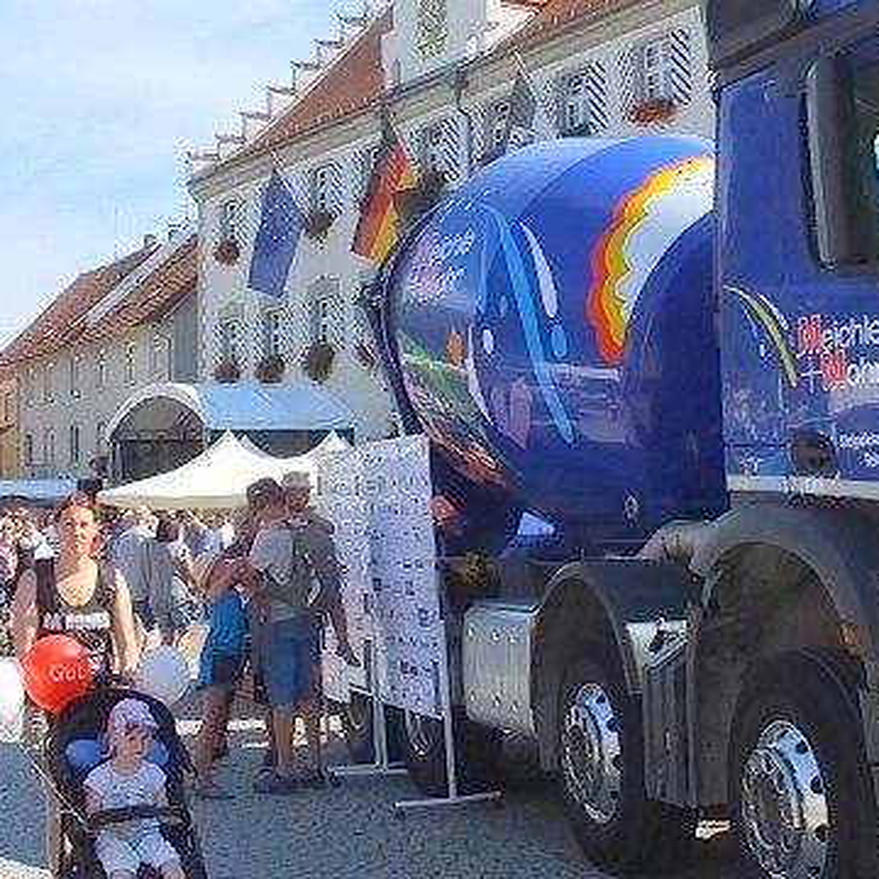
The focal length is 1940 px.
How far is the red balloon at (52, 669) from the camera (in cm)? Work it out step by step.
Opposite edges: (54, 633), (54, 714)
Actual size ≈ 31.1 cm
Size in pixels = 714 - 633 = 81 px
Depth = focal length × actual size / size in pixels = 1940 × 31.1 / 81 = 744.9 cm
